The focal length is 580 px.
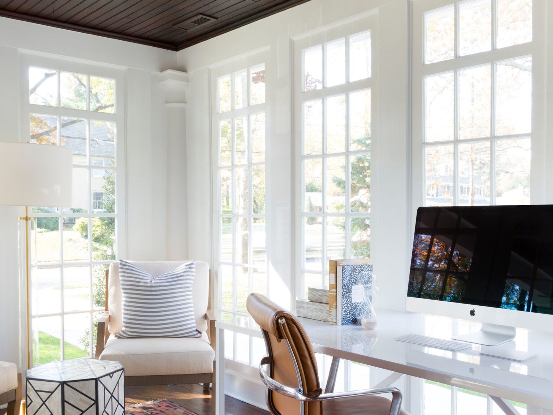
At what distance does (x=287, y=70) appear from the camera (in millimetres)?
3846

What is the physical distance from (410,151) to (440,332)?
1091 mm

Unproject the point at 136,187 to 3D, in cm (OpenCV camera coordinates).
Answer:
(-111, -16, 464)

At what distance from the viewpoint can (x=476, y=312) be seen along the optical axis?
2151 mm

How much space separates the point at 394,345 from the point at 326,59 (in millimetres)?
2070

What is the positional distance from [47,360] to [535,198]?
352 cm

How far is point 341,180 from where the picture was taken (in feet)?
11.4

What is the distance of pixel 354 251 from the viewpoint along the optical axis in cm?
341

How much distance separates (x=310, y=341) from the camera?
199 centimetres

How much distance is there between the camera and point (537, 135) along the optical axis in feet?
8.46

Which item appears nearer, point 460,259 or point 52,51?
point 460,259

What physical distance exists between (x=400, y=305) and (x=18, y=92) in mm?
2982

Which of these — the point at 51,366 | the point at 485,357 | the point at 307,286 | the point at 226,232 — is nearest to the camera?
the point at 485,357

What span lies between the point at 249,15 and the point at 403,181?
5.94 feet

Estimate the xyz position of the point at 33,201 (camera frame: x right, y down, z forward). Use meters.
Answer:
(-1.42, -0.03, 3.43)

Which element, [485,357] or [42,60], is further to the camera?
[42,60]

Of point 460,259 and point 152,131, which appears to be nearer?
point 460,259

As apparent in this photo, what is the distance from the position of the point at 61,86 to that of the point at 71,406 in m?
2.51

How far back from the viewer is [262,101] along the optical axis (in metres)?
4.14

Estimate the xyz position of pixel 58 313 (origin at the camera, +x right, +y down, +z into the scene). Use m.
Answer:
(-1.61, 0.78, 4.29)

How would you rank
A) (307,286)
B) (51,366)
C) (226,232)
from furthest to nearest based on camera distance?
(226,232), (307,286), (51,366)

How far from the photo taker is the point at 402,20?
10.2 ft

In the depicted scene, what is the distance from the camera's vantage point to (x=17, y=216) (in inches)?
160
